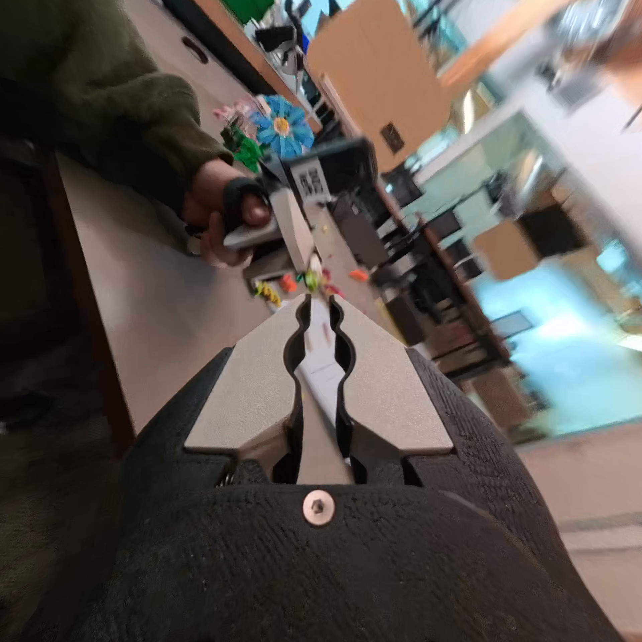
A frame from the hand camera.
### What is the depth value of the surface at (96, 336), in centimetres? Just the number.
17.4

### What is the depth value of the blue lego flower @ (283, 126), in centimetres? Just the number.
46.8

### What is the depth value of the surface at (641, 504), in centimetres? Just the number.
291.4

